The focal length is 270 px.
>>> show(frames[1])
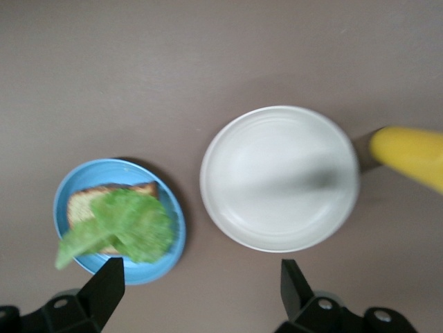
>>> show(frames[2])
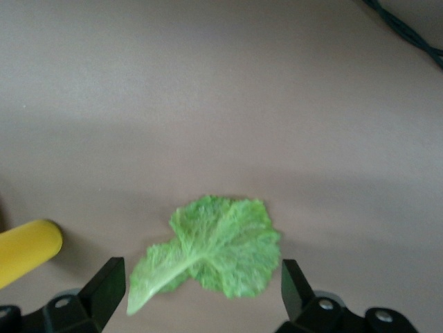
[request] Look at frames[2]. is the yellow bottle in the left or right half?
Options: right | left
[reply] left
